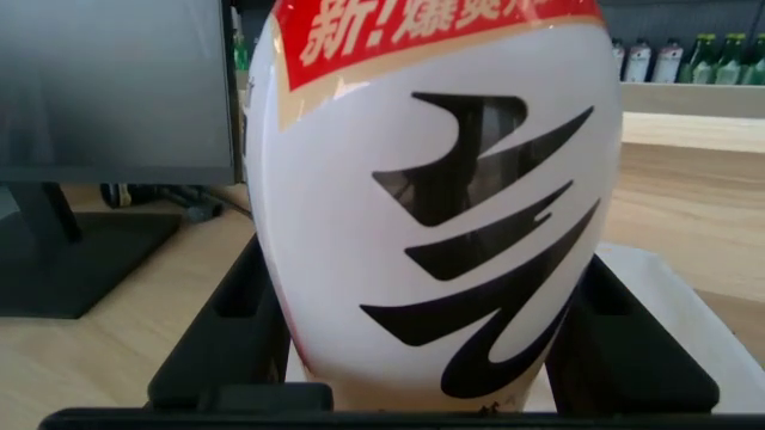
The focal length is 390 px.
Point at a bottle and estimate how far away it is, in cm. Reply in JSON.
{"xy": [428, 222], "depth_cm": 6.0}
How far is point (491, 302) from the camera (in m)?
0.07
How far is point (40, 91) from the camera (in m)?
0.34
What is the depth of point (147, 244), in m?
0.42
